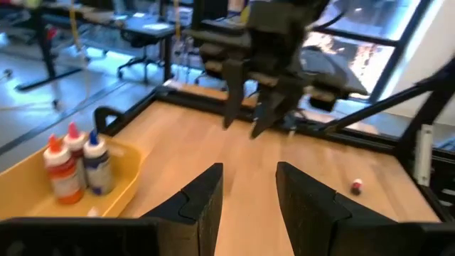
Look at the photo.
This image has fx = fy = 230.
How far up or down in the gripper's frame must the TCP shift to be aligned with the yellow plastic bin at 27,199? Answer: down by 15.2 centimetres
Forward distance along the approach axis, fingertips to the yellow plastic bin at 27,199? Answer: 17.8 centimetres
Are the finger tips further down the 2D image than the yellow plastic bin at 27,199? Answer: no
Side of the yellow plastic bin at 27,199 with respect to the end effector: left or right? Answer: left
